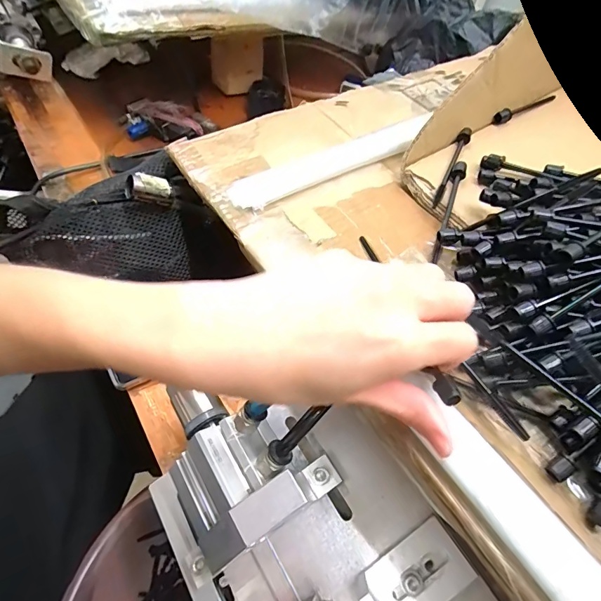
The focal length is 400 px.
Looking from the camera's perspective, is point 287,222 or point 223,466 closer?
point 223,466

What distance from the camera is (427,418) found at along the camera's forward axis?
176 mm

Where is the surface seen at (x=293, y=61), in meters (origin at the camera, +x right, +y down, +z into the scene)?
(-0.013, -0.457, 0.755)

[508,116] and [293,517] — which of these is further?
[508,116]

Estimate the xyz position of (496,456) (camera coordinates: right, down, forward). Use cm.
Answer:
(9.5, 7.6, 19.2)

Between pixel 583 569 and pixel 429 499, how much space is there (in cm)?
6.4

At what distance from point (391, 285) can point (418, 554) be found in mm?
180

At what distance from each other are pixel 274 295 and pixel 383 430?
9.9cm

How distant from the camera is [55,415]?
40.7 centimetres

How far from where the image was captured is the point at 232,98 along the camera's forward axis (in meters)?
0.644

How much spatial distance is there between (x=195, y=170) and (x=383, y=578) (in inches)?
12.68

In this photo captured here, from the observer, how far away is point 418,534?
24.2 cm

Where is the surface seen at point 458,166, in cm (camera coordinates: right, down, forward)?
(12.5, -10.6, 31.3)

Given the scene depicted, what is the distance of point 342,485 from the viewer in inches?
10.41

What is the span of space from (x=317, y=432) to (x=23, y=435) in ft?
1.044

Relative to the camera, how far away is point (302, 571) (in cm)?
24.8

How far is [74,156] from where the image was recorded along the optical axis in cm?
50.6

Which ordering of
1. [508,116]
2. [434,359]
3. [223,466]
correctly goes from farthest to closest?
[508,116]
[223,466]
[434,359]

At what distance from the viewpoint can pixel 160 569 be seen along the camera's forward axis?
48.0 cm

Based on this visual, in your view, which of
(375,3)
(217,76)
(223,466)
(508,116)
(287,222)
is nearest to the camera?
(223,466)

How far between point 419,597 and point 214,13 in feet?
2.042

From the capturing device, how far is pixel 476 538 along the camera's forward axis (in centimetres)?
18.1

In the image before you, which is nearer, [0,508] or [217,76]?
[0,508]
